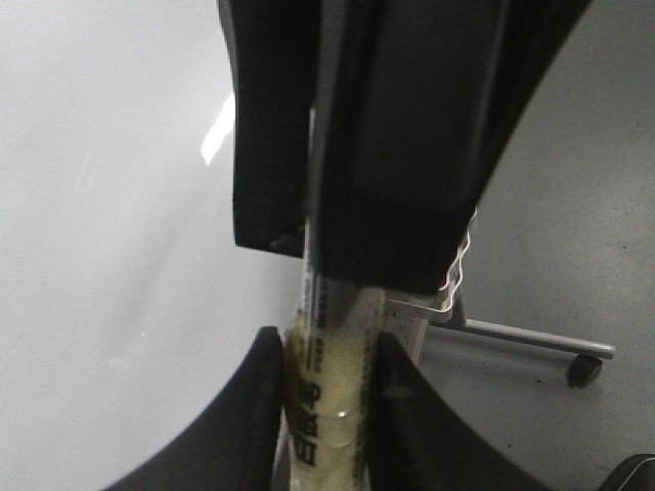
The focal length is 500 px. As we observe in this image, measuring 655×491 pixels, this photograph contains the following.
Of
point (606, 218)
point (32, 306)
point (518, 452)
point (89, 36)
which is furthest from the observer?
point (606, 218)

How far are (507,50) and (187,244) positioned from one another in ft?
0.73

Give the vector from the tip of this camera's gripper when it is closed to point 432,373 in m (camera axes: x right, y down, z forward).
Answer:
(0.217, 0.277, 0.939)

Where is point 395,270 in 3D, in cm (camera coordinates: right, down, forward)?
(1.1, 0.7, 8.1)

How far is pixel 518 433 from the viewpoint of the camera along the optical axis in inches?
38.19

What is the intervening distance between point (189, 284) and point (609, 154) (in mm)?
1260

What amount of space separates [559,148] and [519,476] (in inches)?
53.28

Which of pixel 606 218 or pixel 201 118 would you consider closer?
pixel 201 118

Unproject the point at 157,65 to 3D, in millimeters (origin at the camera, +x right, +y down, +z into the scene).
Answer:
(-97, -90, 287)

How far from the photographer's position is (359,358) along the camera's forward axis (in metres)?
0.09

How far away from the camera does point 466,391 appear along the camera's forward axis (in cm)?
102.6

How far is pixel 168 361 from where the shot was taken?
0.24m

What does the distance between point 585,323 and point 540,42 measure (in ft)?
3.67

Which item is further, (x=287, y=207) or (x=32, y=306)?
(x=32, y=306)

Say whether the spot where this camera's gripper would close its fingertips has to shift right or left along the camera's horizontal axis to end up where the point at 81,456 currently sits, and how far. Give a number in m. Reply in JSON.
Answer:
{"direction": "left", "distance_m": 0.103}

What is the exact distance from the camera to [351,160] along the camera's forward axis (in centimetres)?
7.3

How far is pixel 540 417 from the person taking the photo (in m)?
0.98

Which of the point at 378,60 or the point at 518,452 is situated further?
the point at 518,452

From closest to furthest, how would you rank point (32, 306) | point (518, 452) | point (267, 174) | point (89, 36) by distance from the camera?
point (267, 174) → point (32, 306) → point (89, 36) → point (518, 452)

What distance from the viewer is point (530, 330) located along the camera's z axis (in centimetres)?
103.3

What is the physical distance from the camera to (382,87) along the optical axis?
69 mm

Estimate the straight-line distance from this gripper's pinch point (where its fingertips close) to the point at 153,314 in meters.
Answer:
0.16

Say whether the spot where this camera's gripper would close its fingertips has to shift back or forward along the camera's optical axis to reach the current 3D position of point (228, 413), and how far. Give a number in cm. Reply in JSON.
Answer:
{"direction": "back", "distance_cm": 4.0}

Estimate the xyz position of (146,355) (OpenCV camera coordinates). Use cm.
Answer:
(-8.6, 6.2, 24.0)

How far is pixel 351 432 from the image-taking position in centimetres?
7.8

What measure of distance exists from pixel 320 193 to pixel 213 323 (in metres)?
0.20

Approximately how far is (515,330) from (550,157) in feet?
1.58
